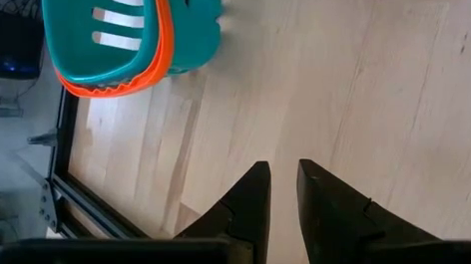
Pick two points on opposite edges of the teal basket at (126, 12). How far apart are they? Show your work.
Real size ≈ 16.8 cm
Opposite edges: (43, 12), (221, 12)
Apparent size = 221 − 43 = 178 px
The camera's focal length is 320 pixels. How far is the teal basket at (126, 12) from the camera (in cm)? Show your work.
Distance = focal length × real size ÷ apparent size = 320 × 16.8 ÷ 178 = 30.2 cm
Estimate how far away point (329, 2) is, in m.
0.24
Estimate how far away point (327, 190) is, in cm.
8.0
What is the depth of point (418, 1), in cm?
20.8
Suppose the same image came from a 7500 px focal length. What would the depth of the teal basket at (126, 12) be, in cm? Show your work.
Distance = focal length × real size ÷ apparent size = 7500 × 16.8 ÷ 178 = 707.9 cm
